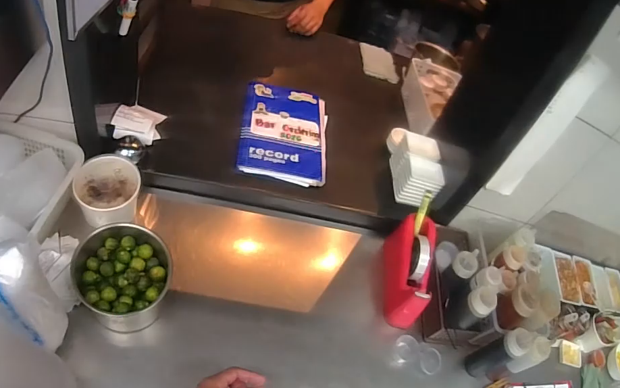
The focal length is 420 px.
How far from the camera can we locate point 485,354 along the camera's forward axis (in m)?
0.780

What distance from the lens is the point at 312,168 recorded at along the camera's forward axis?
34.00 inches

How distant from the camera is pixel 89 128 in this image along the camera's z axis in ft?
2.221

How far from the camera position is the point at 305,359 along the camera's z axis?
668 mm

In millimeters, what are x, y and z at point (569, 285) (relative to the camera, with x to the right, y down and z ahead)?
(654, 207, 873)

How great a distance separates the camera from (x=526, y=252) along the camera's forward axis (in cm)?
78.7

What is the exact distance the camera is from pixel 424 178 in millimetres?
829

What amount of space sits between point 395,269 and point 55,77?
2.304 ft

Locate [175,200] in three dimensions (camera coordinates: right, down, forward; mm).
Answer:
(-265, 12, 795)

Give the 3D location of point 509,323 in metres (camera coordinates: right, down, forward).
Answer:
(0.399, 0.240, 0.725)

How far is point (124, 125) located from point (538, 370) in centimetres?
103.6

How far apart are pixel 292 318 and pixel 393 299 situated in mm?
197

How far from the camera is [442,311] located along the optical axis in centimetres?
74.7

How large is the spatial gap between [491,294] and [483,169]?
0.796 ft

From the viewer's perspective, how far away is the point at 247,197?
0.824m

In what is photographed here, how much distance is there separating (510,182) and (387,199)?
26.9cm

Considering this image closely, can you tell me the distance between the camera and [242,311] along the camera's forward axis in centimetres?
70.2
